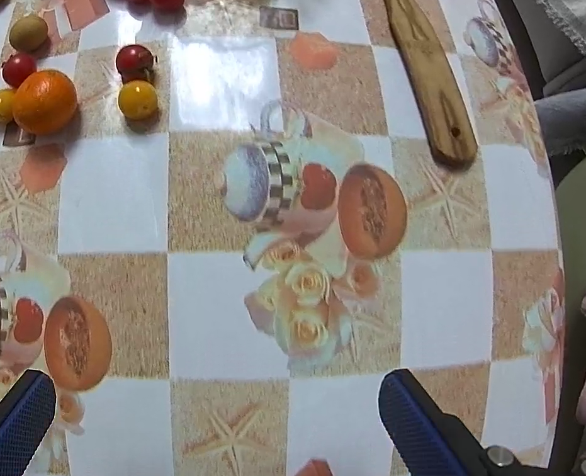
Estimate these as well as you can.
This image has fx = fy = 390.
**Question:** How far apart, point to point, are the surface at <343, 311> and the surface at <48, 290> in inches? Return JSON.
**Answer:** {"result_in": 6.4}

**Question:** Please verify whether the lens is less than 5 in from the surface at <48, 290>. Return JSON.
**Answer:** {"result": false}

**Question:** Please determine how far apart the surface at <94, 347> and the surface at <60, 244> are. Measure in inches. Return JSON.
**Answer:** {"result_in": 2.4}

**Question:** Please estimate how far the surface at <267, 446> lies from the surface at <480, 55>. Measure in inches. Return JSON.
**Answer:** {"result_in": 11.3}

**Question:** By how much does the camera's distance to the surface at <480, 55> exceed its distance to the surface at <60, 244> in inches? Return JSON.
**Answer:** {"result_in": 1.9}

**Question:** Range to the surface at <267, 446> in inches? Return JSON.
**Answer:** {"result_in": 7.4}

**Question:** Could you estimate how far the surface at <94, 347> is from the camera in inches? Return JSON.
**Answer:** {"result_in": 7.1}

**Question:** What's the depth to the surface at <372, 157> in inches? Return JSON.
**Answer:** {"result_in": 8.6}

